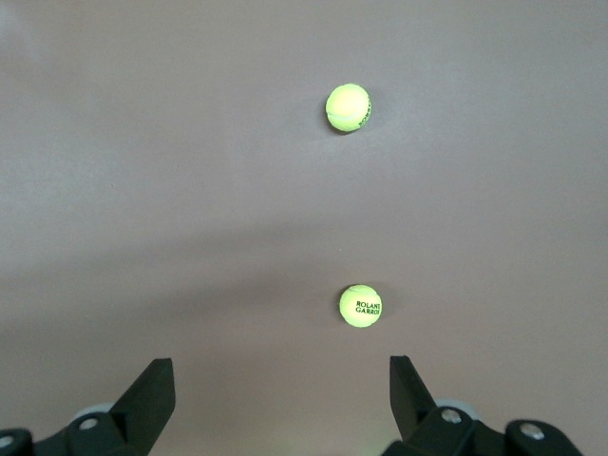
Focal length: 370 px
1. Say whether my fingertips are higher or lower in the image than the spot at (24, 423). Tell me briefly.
In the image, the fingertips appear higher than the spot at (24, 423).
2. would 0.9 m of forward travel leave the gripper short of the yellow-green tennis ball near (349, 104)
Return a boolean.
False
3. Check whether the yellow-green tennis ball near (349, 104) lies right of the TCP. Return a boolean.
True
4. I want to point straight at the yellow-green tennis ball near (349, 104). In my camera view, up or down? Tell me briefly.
Move up in the image.
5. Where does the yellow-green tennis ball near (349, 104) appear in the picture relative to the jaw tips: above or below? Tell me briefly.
The yellow-green tennis ball near (349, 104) appears above the jaw tips in the picture.
